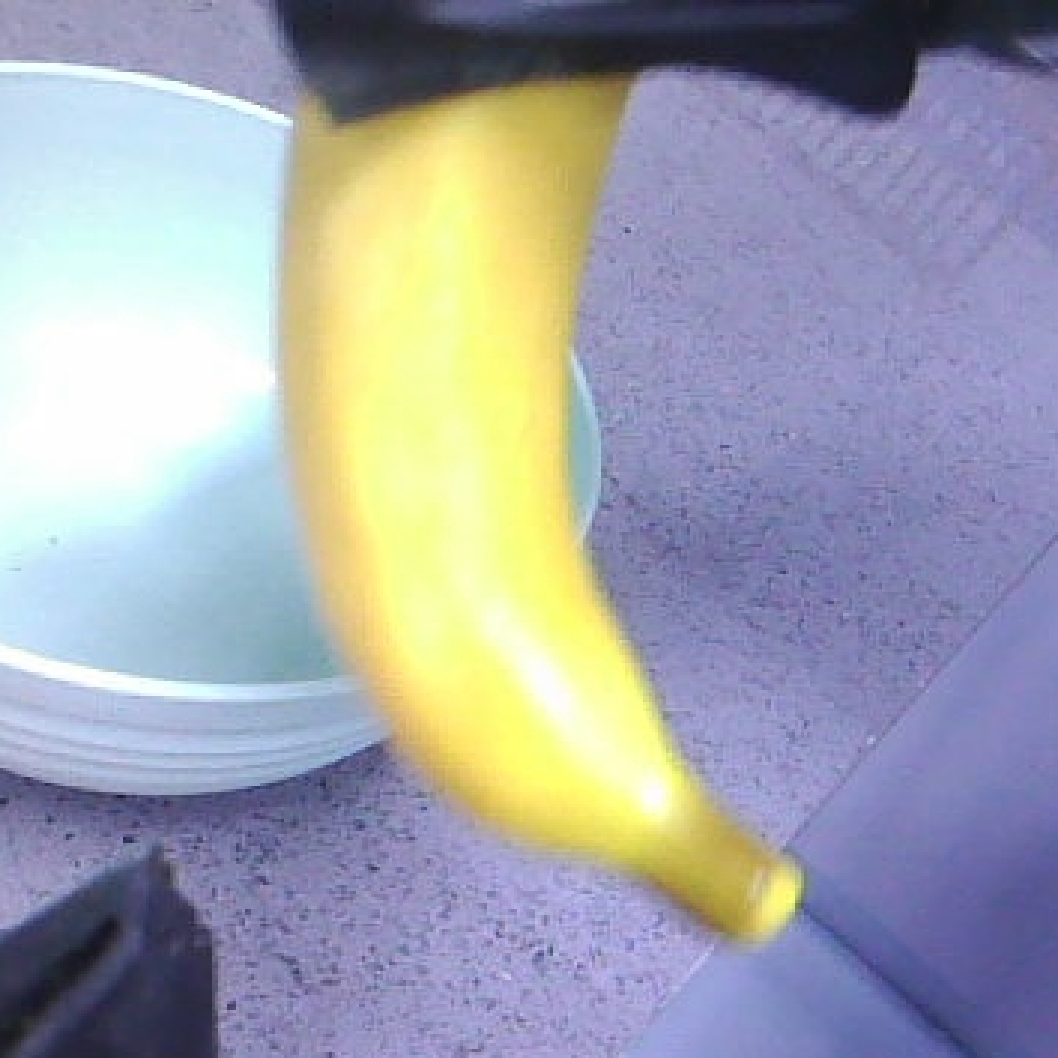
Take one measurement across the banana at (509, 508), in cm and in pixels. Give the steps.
Real span ≈ 9.7 cm
Edge pixels: (421, 105), (586, 855)
Span in the image = √((586 − 421)² + (855 − 105)²) = 768 px
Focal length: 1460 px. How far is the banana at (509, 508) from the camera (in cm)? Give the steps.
Depth = focal length × real span / span in the image = 1460 × 9.7 / 768 = 18.4 cm
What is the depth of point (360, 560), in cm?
17.0
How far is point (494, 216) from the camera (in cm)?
19.3
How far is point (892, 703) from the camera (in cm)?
48.9
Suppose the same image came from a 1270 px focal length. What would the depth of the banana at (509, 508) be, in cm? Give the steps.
Depth = focal length × real span / span in the image = 1270 × 9.7 / 768 = 16.0 cm
